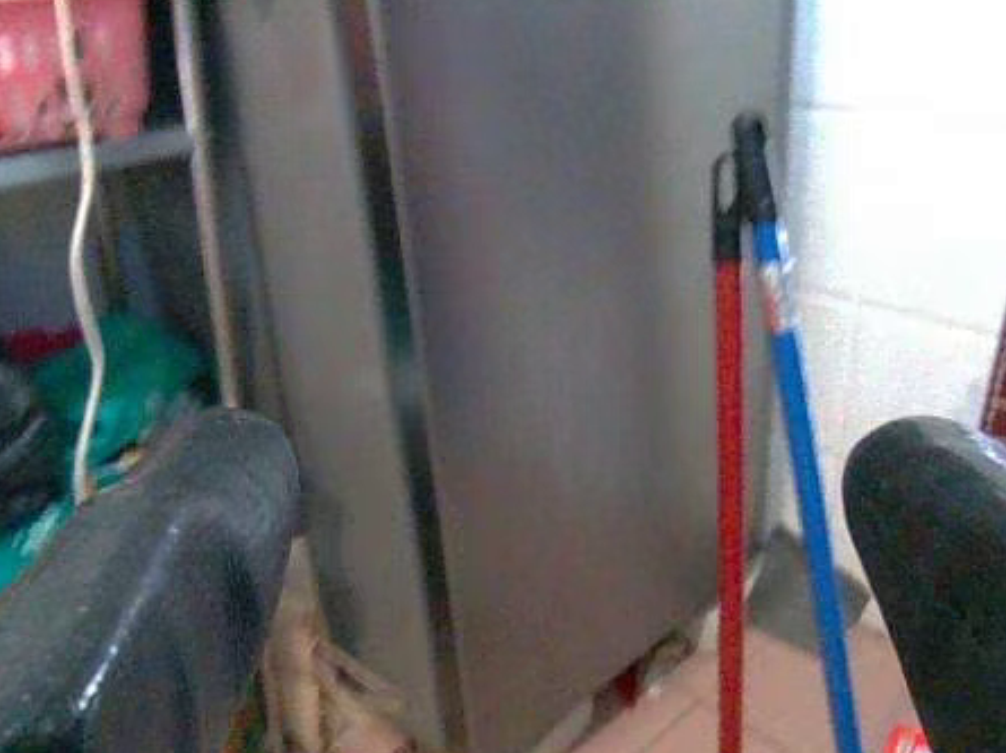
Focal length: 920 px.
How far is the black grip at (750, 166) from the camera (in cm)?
62.2
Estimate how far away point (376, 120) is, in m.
0.75
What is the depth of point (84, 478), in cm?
91.0
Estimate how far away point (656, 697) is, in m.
1.27
